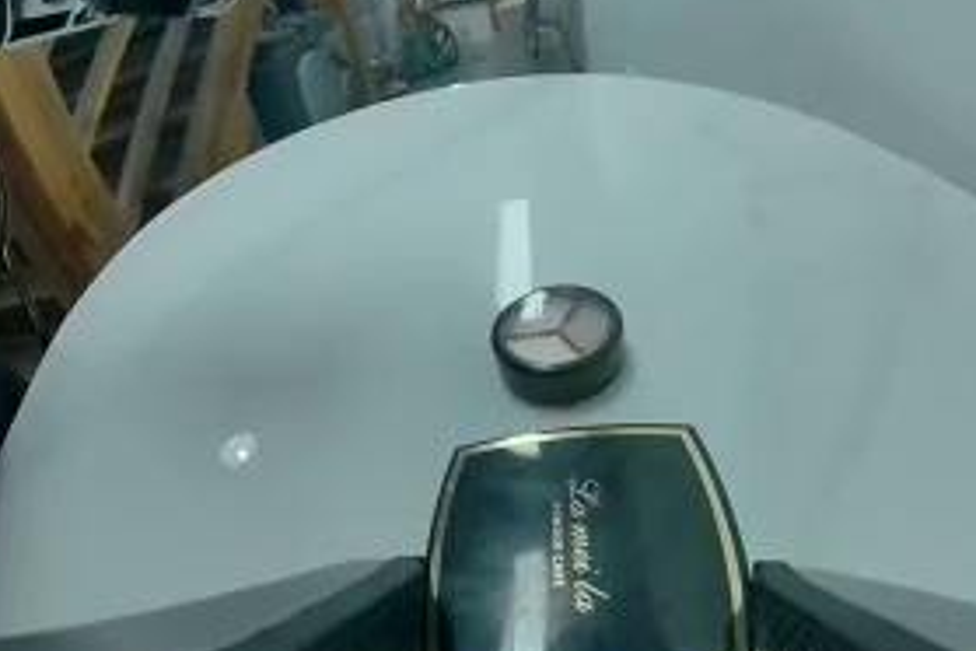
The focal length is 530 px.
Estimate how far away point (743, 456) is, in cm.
16.2
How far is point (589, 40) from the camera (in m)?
2.250
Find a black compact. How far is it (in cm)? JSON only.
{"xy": [589, 575], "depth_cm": 9.2}
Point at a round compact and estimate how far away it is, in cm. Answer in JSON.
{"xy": [557, 341], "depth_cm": 18.8}
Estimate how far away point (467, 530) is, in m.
0.098
